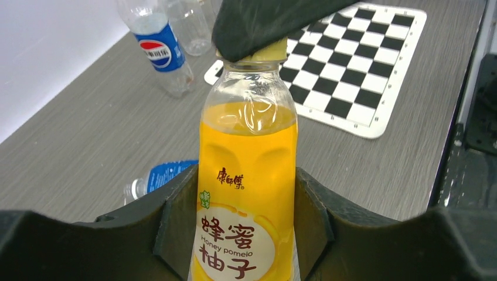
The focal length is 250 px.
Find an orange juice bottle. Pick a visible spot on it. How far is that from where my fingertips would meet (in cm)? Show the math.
Where the fingertips would meet: at (243, 172), depth ≈ 14.9 cm
Orange juice bottle: at (244, 235), depth ≈ 12.0 cm
Ahead = object depth - fingertip depth = 12.0 - 14.9 = -2.9 cm
Right of the fingertips ≈ 0.1 cm
Down from the fingertips ≈ 2.7 cm
Straight-line distance = √(ahead² + right² + down²) = √((-2.9)² + 0.1² + 2.7²) = 4.0 cm
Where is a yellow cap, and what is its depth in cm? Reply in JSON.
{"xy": [273, 52], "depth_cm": 10.0}
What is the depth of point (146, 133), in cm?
45.3
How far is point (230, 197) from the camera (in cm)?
11.5
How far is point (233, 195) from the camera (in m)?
0.114
